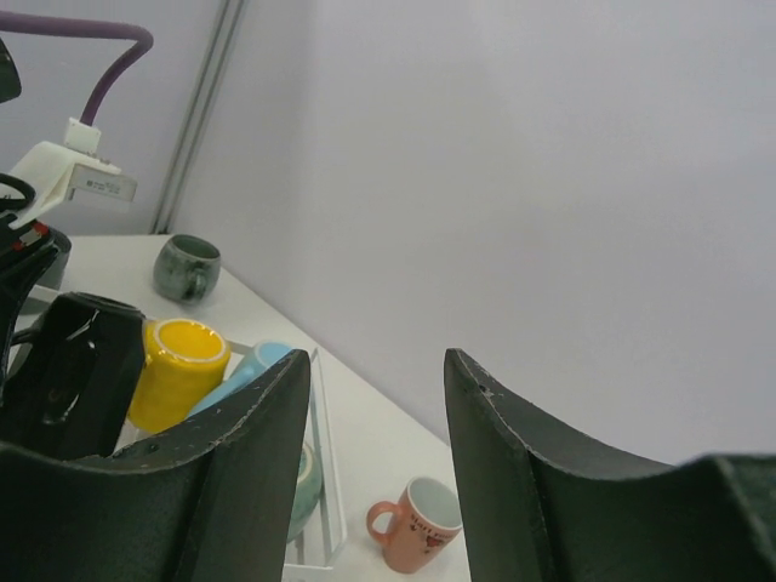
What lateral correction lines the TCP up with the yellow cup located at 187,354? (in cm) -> left: 18.2 cm
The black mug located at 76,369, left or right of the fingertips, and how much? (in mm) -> left: 203 mm
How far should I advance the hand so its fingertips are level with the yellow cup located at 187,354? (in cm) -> 16.0 cm
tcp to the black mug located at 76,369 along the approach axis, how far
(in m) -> 0.084 m
